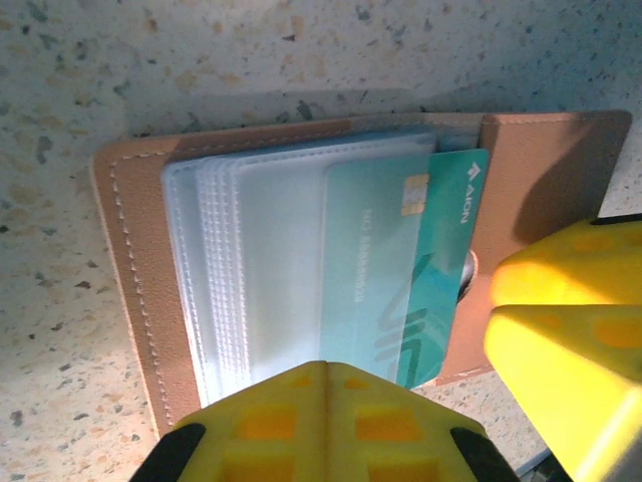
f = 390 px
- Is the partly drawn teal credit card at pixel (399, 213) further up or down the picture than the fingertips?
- up
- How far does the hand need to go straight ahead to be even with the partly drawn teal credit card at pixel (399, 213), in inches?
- around 1.1 inches
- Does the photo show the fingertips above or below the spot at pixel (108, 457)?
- above
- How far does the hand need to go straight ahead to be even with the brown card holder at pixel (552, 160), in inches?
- around 2.3 inches
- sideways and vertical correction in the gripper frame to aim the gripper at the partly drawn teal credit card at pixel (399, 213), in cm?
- 1.9 centimeters to the right, 3.3 centimeters up
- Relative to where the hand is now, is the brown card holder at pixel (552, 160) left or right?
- right
